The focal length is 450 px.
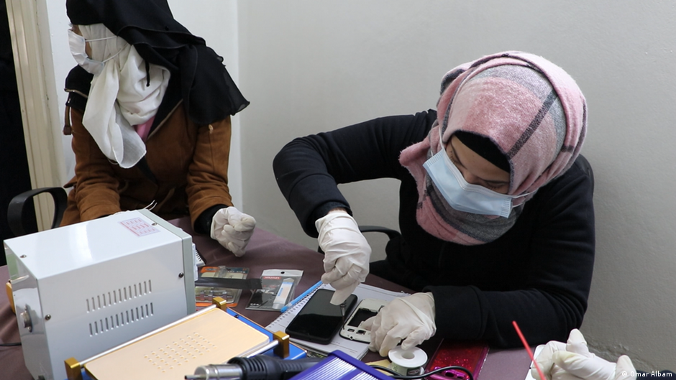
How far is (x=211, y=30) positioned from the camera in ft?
6.84

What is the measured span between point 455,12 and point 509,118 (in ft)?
2.42

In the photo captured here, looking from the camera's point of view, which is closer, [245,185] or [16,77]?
[16,77]

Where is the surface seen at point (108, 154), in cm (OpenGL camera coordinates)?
(-66, 10, -131)

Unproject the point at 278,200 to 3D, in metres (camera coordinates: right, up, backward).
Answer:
(-0.29, -0.05, -2.18)

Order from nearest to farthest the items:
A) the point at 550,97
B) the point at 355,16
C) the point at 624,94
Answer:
the point at 550,97 → the point at 624,94 → the point at 355,16

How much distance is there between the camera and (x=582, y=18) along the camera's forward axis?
3.73ft

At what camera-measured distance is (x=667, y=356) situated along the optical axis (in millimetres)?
1168

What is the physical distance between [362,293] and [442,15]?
0.94 m

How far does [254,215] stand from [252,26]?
932 millimetres

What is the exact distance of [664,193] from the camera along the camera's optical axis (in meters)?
1.09

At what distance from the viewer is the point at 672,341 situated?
45.2 inches

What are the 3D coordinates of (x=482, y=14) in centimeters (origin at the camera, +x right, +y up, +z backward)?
(42, 51, -132)

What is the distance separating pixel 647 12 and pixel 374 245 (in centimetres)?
115

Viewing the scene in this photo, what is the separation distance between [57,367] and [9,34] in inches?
76.0

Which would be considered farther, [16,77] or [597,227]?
[16,77]

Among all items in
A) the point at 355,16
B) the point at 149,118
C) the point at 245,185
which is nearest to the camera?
the point at 149,118

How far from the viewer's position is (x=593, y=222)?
0.93 meters

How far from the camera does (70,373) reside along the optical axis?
0.56m

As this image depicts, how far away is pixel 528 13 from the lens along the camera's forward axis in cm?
123

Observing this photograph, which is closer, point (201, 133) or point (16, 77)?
point (201, 133)

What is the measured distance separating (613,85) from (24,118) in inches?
85.0

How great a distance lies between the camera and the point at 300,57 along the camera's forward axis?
1.89 metres
